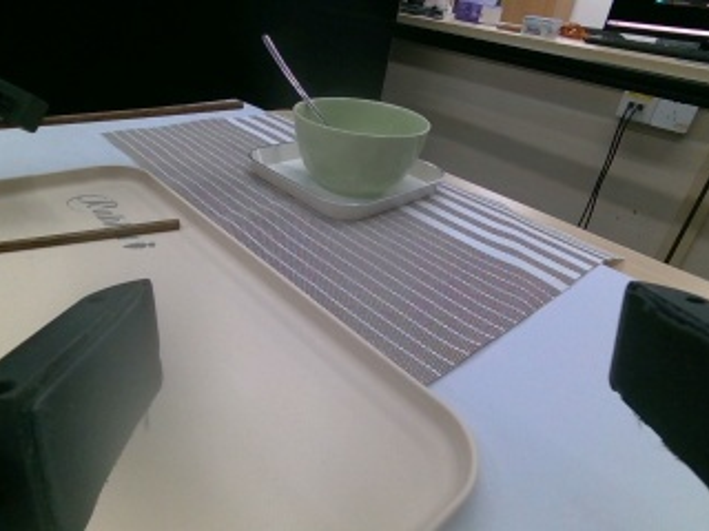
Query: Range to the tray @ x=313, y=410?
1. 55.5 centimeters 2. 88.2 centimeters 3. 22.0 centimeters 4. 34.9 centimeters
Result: 3
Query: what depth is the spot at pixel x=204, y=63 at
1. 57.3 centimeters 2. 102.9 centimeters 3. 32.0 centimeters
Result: 2
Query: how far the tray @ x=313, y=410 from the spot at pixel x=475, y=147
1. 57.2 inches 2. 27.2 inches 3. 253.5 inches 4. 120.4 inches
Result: 1
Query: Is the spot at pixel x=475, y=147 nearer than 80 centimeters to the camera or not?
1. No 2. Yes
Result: 1
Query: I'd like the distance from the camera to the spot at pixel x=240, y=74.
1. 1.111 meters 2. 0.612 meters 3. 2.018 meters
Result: 1
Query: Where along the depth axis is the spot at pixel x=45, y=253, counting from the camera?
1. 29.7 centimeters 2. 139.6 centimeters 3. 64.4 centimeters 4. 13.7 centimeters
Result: 1
